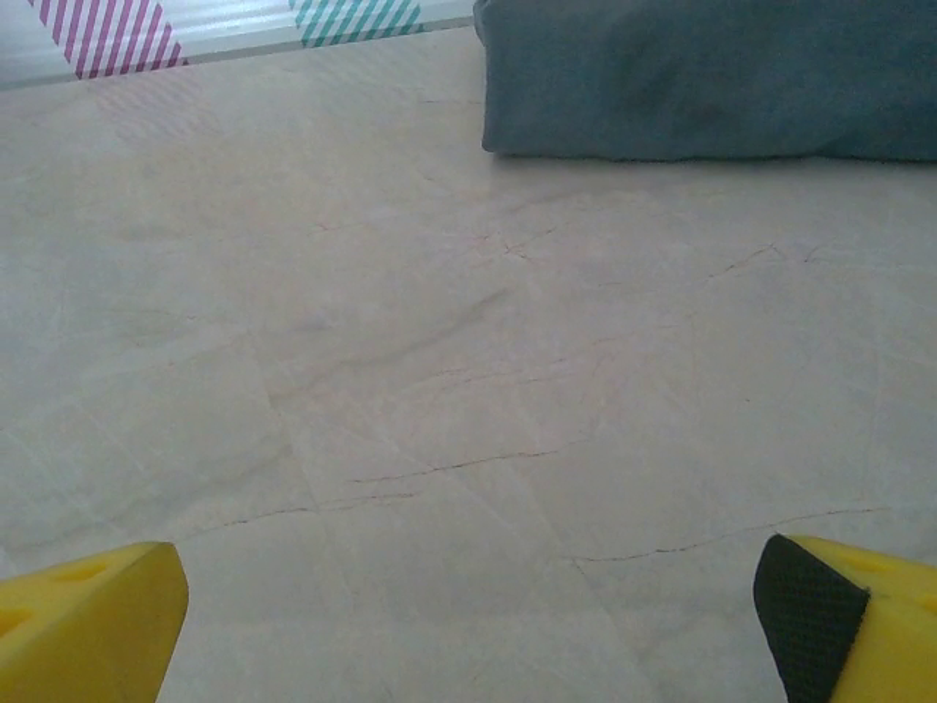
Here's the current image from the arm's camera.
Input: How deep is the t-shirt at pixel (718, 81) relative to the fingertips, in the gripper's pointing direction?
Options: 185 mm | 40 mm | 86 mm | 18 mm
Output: 185 mm
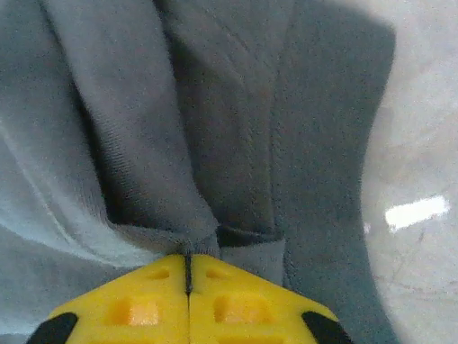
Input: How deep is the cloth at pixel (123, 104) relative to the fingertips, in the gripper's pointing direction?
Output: 25 mm
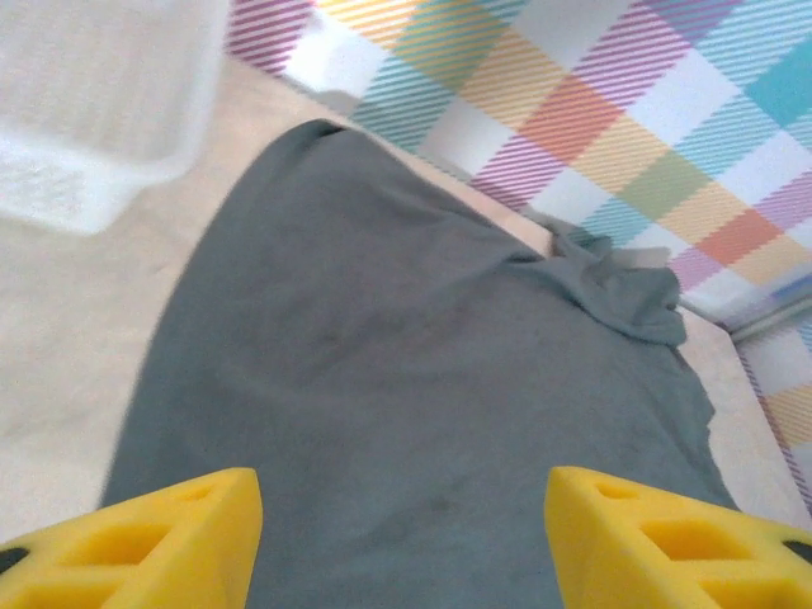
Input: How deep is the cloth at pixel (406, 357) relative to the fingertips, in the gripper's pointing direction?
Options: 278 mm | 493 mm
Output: 278 mm
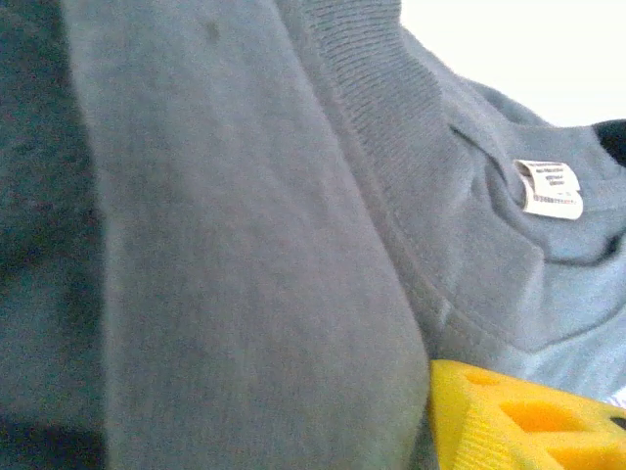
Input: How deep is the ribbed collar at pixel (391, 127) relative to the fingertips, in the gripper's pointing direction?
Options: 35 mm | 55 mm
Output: 35 mm
